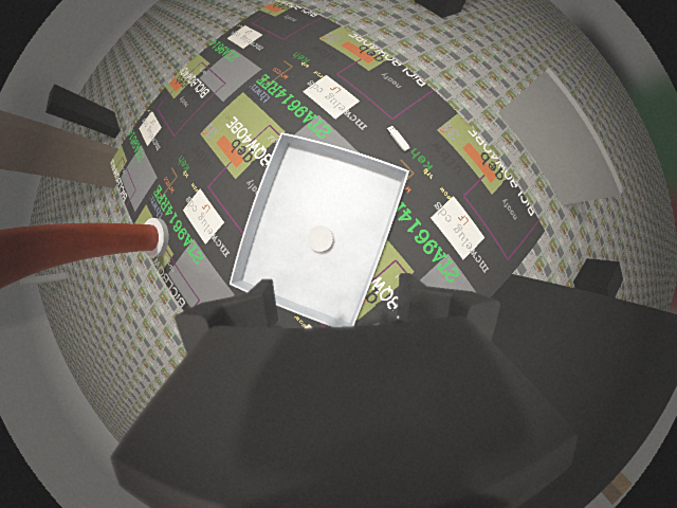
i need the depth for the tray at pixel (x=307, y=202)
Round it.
That's 40 centimetres.

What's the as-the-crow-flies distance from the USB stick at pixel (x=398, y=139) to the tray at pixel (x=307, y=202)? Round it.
I get 20 centimetres.

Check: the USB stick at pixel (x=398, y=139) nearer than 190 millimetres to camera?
no

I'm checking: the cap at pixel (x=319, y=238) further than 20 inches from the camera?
no

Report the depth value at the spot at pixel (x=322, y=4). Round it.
Its depth is about 104 centimetres.

